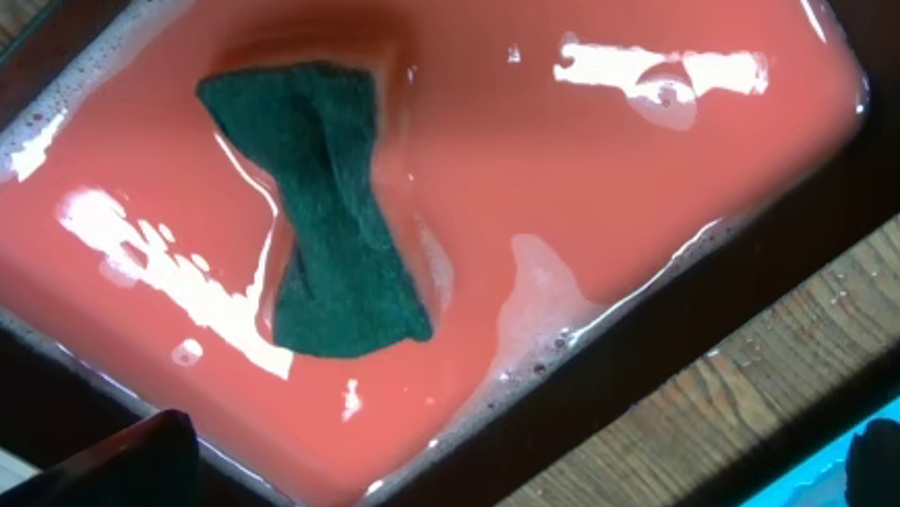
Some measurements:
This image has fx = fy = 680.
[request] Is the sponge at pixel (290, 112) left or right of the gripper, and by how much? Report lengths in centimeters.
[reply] Roughly 5.9 centimetres left for the sponge at pixel (290, 112).
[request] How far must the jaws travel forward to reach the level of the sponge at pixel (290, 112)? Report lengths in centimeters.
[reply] 9.3 centimetres.
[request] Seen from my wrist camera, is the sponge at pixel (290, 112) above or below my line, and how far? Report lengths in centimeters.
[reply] Roughly 2.0 centimetres up.
